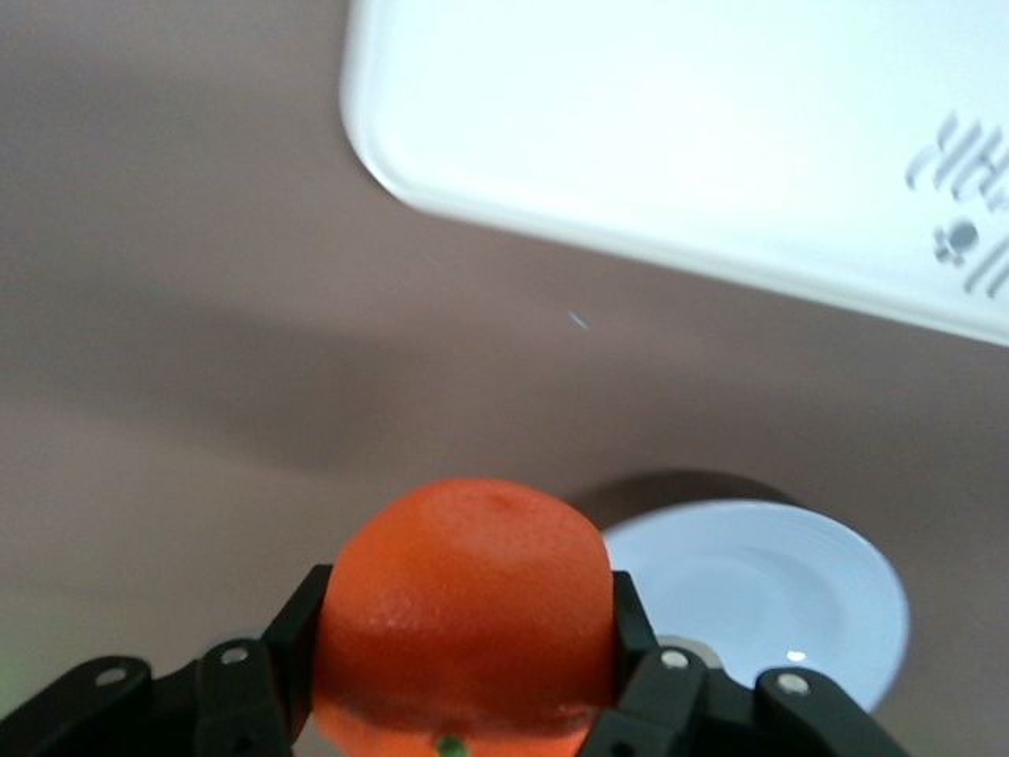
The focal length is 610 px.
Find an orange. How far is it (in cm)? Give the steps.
Position in the image: (467, 619)
Opposite edges: (320, 617), (612, 617)
Apparent size = 612 - 320 = 292 px
Actual size ≈ 6.3 cm
Distance from the camera = focal length * actual size / apparent size = 610 * 6.3 / 292 = 13.2 cm
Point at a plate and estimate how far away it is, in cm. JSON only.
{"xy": [773, 584], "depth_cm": 32.0}
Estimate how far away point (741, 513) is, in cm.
29.5
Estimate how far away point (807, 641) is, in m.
0.336
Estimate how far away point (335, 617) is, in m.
0.129
